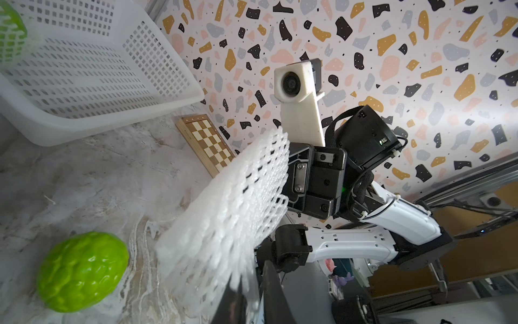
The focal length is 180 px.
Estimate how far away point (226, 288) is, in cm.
7.2
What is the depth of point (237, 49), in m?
0.610
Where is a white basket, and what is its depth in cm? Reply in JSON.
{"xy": [105, 77], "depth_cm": 37.4}
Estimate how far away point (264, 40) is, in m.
0.584
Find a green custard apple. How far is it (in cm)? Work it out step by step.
Position in the image: (83, 267)
Edges: (67, 240), (98, 302)
Apparent size = sqrt((98 - 67)**2 + (302 - 240)**2) = 69 px
Physical size ~ 6.9 cm
Depth = focal length * physical size / apparent size = 180 * 6.9 / 69 = 18.0 cm
